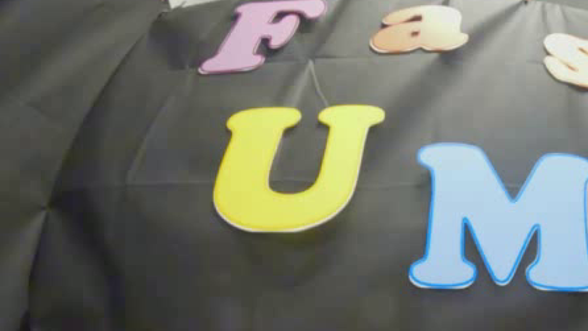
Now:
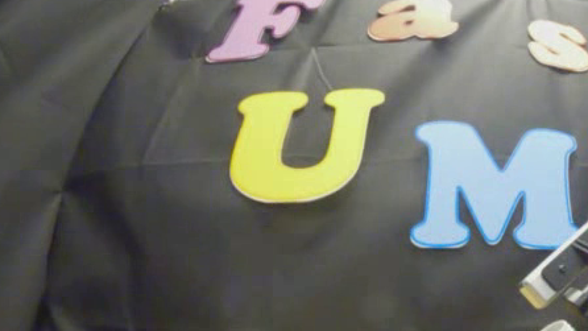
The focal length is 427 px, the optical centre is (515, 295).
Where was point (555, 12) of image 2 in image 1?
[573, 25]
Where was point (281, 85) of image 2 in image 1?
[274, 99]
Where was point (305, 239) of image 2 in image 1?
[293, 272]
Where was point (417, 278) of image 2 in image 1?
[415, 321]
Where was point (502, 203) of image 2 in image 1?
[514, 238]
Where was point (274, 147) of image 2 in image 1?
[262, 168]
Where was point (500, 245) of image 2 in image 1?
[510, 286]
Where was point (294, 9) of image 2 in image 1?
[294, 18]
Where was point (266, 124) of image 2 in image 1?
[255, 143]
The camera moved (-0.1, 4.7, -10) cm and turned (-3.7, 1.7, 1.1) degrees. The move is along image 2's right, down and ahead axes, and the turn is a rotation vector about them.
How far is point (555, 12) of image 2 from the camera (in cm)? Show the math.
In image 1: (573, 25)
Lens distortion: too large to triangulate
Depth ≈ 102.0 cm
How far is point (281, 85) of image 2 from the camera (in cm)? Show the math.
In image 1: (274, 99)
Lens distortion: too large to triangulate
Depth ≈ 78.1 cm
